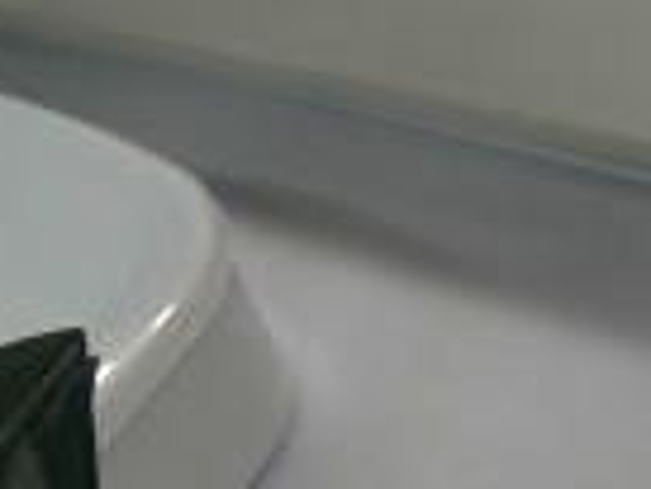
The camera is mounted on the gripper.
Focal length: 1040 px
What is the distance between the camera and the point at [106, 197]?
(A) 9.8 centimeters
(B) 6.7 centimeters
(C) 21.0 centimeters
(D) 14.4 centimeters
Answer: C
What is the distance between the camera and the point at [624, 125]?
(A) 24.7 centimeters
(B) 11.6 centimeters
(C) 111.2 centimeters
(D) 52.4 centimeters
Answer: A
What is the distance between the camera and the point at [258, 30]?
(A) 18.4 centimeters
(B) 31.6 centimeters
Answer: B
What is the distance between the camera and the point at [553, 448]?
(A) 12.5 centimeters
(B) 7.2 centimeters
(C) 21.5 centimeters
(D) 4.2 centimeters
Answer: C
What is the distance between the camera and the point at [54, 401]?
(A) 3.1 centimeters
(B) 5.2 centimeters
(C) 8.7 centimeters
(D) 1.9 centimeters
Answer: C
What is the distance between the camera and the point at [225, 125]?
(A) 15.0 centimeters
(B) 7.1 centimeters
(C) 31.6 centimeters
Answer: C
